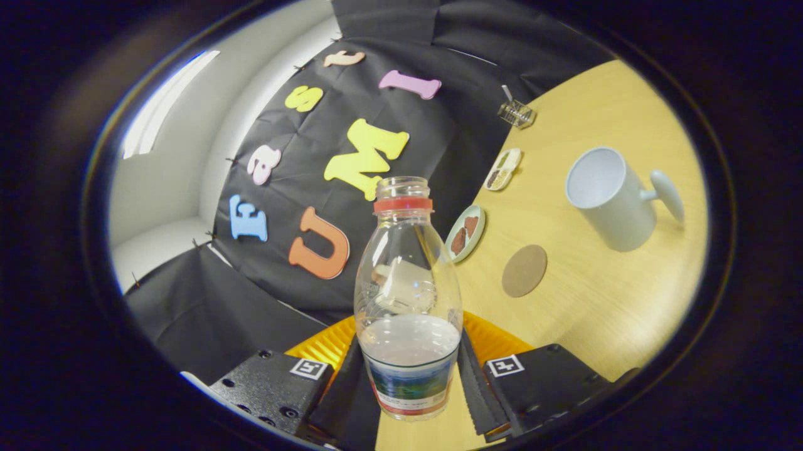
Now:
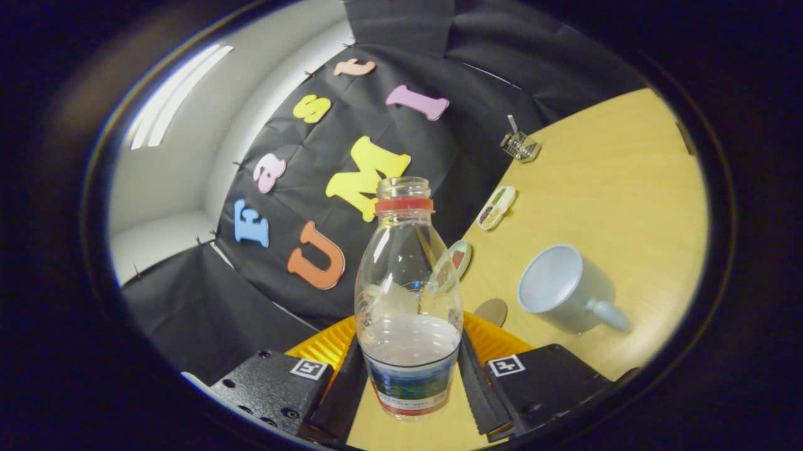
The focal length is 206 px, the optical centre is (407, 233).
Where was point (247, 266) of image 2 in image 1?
[246, 264]
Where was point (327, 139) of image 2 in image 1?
[322, 125]
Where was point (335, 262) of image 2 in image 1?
[339, 248]
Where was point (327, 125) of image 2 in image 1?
[320, 112]
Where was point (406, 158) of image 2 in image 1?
[405, 135]
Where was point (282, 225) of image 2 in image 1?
[280, 216]
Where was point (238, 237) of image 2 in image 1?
[235, 234]
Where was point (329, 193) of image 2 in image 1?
[327, 176]
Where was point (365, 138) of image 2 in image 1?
[361, 120]
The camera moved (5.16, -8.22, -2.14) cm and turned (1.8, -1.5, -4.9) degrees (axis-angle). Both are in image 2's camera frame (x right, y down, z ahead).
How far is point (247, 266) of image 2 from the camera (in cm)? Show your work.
Match in image 1: (246, 264)
Lens distortion: too large to triangulate
Estimated depth: about 97.4 cm
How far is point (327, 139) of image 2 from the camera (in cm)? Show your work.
Match in image 1: (322, 125)
Lens distortion: too large to triangulate
Estimated depth: about 86.1 cm
